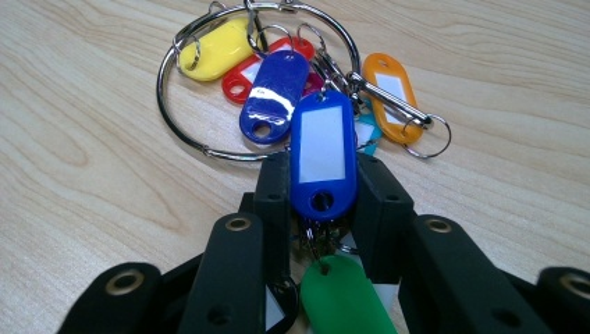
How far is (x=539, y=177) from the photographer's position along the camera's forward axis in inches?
4.73

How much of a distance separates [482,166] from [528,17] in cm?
10.3

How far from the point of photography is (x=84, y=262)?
10.3cm

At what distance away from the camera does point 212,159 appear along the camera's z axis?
0.396 feet

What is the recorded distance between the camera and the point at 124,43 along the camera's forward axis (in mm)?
146

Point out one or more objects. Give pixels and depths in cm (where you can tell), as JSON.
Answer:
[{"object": "large key ring", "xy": [182, 131]}, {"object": "yellow tag", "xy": [212, 46], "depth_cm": 13.7}, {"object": "blue tag", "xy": [322, 149]}]

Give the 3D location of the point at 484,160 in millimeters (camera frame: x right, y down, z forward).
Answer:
(78, -2, 123)

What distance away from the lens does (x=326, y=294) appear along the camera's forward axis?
0.087 m

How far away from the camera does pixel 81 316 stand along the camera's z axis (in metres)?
0.048

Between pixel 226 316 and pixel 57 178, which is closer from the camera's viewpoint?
pixel 226 316

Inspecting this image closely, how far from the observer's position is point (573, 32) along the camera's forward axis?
0.157 meters

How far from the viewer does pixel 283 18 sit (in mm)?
156

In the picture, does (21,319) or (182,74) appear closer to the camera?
(21,319)

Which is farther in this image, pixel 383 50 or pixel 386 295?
pixel 383 50

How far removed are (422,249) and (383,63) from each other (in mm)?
97

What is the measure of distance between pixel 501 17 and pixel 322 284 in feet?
0.560

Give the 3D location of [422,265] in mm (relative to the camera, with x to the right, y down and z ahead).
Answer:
(26, 20, 60)
